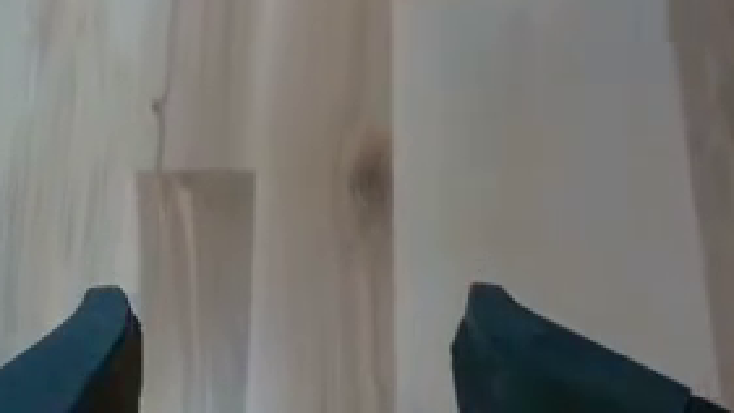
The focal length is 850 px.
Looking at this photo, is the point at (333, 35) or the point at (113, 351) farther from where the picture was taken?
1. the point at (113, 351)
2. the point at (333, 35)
2. the point at (333, 35)
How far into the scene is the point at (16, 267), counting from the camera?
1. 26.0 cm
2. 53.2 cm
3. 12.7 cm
1. 26.0 cm
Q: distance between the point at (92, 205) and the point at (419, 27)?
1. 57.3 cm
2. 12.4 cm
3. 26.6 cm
2. 12.4 cm
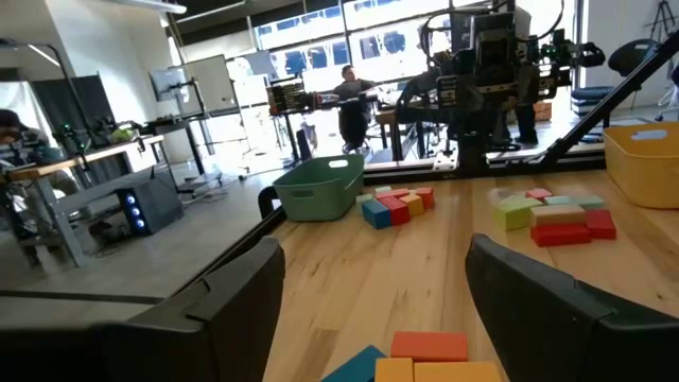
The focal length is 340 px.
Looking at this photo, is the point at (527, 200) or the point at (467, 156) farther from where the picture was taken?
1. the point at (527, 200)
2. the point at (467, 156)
2. the point at (467, 156)
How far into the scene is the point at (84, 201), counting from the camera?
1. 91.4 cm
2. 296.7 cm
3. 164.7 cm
2. 296.7 cm
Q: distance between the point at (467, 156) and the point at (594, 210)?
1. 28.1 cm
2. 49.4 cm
1. 28.1 cm
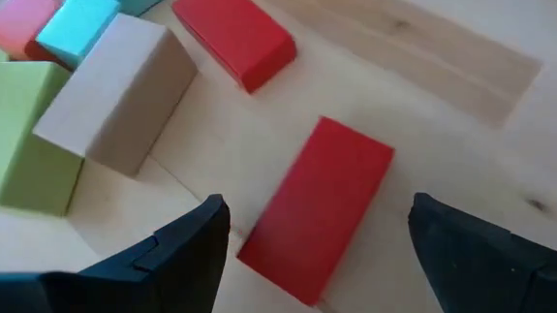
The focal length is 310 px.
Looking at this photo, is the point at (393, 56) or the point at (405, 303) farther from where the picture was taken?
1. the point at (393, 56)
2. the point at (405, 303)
1. the point at (393, 56)
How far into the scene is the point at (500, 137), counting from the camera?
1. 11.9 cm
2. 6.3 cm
1. 11.9 cm
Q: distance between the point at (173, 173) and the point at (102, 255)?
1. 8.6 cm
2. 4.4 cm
2. 4.4 cm
